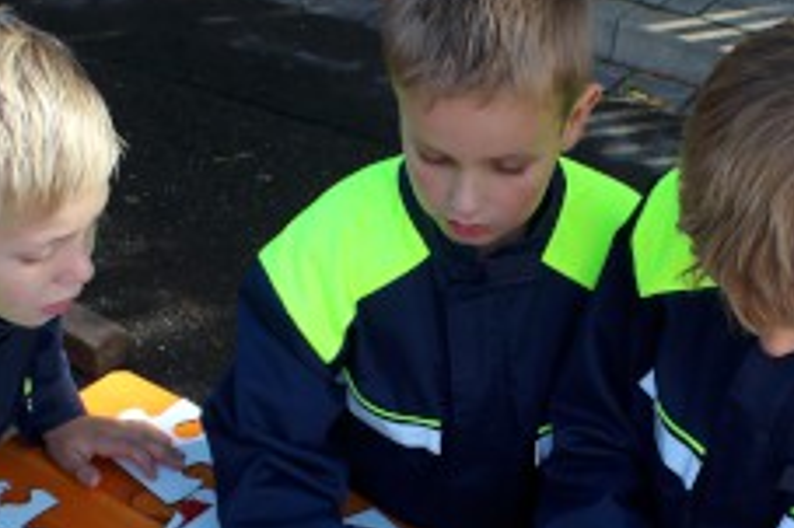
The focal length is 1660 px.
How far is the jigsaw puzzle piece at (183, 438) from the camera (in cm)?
286.7
